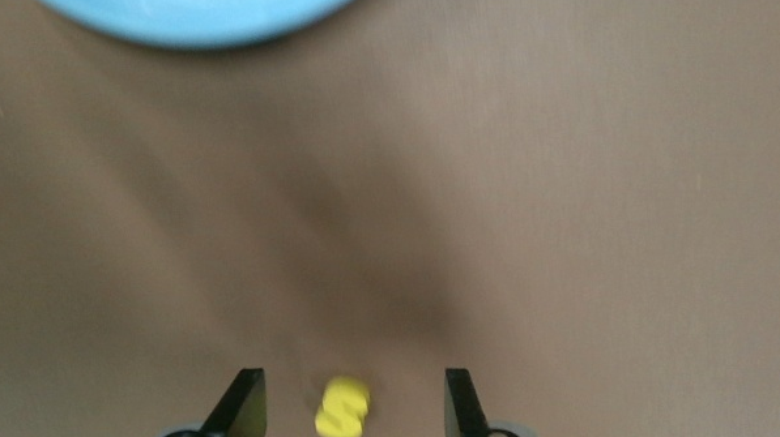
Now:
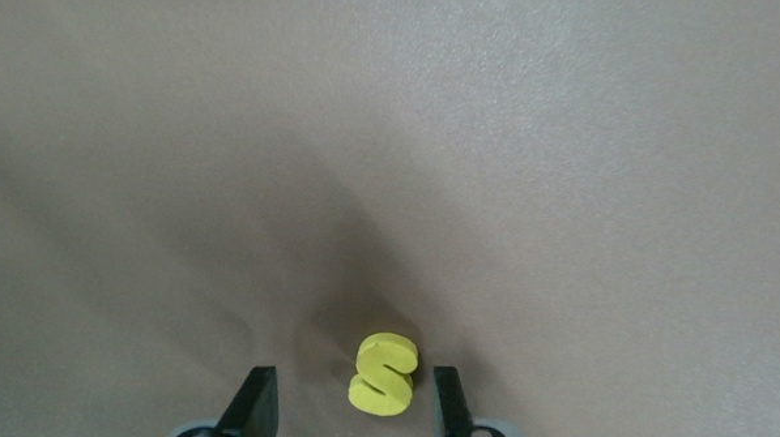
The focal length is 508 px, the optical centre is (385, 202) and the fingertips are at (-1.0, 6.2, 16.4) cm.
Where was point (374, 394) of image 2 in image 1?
[334, 426]
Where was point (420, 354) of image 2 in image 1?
[371, 396]
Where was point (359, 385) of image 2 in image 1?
[323, 417]
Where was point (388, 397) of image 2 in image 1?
[344, 430]
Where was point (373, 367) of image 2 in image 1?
[334, 403]
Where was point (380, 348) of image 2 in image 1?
[341, 389]
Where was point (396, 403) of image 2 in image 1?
[350, 436]
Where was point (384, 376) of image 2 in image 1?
[342, 412]
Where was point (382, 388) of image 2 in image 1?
[340, 422]
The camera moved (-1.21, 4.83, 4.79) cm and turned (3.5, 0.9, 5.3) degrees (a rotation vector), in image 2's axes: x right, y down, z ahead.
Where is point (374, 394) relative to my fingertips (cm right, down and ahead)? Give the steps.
In image 1: (334, 426)
Lens distortion: small
Without the rotation = (334, 426) rotated by (-3.5, -0.9, -5.3) degrees = (347, 469)
Shift in y = 469 − 394 = 75 px
Pixels from centre = 469 − 202 = 267 px
Depth = (focal length × move down − pixels from centre × move ahead) ÷ shift = (508 × 4.83 − 267 × 4.79) ÷ 75 = (2453.64 − 1278.93) ÷ 75 = 1174.71 ÷ 75 = 15.7 cm
Right of the camera = (x − centre x) × depth ÷ focal length = (374 − 385) × 15.7 ÷ 508 = -0.3 cm
Down from the camera = (y − centre y) × depth ÷ focal length = (394 − 202) × 15.7 ÷ 508 = 5.9 cm
Offset = (right, down, depth) − fingertips = (-0.3, 5.9, 15.7) − (-1.0, 6.2, 16.4) = (0.7, -0.3, -0.7) cm
Between the fingers? yes
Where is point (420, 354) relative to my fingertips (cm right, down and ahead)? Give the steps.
In image 1: (371, 396)
Lens distortion: small
Without the rotation = (371, 396) rotated by (-3.5, -0.9, -5.3) degrees = (382, 433)
Shift in y = 433 − 354 = 79 px
Pixels from centre = 433 − 202 = 231 px
Depth = (focal length × move down − pixels from centre × move ahead) ÷ shift = (508 × 4.83 − 231 × 4.79) ÷ 79 = (2453.64 − 1106.49) ÷ 79 = 1347.15 ÷ 79 = 17.1 cm
Right of the camera = (x − centre x) × depth ÷ focal length = (420 − 385) × 17.1 ÷ 508 = 1.2 cm
Down from the camera = (y − centre y) × depth ÷ focal length = (354 − 202) × 17.1 ÷ 508 = 5.1 cm
Offset = (right, down, depth) − fingertips = (1.2, 5.1, 17.1) − (-1.0, 6.2, 16.4) = (2.2, -1.1, 0.7) cm
Between the fingers? maybe
